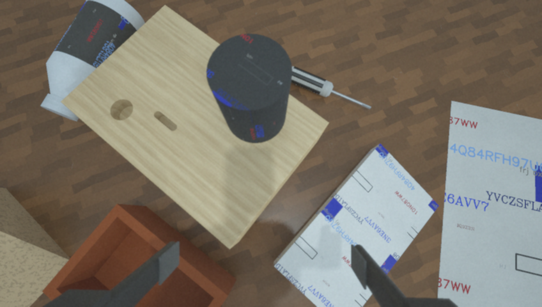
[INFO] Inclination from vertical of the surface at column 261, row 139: 0 deg
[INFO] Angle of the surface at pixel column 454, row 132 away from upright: 90 deg
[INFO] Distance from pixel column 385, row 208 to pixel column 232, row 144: 0.16 metres
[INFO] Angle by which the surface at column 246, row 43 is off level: 0 deg
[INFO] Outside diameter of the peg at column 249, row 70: 0.05 metres
